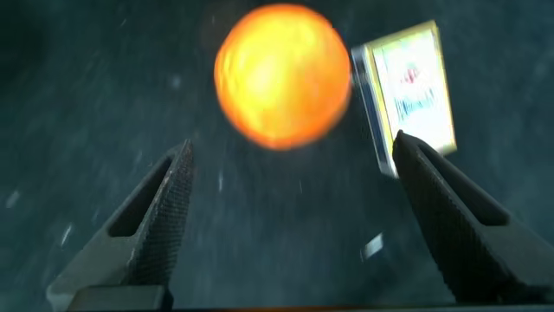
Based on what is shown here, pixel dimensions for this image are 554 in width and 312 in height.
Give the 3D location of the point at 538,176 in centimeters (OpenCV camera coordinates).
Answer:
(27.8, 2.2, 28.8)

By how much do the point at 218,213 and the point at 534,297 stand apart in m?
0.170

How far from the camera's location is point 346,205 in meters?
0.231

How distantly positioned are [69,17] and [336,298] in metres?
0.281

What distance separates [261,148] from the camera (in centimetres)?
20.1

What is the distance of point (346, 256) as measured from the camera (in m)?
0.241

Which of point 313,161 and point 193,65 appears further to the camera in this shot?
point 313,161

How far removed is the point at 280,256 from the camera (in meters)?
0.222

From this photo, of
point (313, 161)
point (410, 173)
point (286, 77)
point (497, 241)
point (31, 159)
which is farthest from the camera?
point (313, 161)

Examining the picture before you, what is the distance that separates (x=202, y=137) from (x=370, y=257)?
180 millimetres

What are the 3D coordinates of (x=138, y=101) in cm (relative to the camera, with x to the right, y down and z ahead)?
(-8.3, -3.3, 17.4)

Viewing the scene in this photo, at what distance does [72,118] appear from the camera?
16.6 centimetres

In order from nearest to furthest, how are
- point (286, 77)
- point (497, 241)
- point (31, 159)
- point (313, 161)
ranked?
point (497, 241)
point (286, 77)
point (31, 159)
point (313, 161)

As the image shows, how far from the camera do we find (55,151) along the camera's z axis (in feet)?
0.546

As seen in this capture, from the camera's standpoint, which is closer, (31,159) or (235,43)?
(235,43)

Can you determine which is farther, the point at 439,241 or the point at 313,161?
the point at 313,161

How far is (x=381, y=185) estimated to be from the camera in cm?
23.7

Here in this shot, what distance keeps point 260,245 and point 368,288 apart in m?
0.116

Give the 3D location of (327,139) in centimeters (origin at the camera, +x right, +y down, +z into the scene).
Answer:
(4.3, -1.1, 21.5)

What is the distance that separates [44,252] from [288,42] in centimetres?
19.5

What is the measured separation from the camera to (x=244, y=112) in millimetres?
136

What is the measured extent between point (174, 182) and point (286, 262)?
0.152 meters

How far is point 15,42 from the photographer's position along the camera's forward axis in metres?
0.152
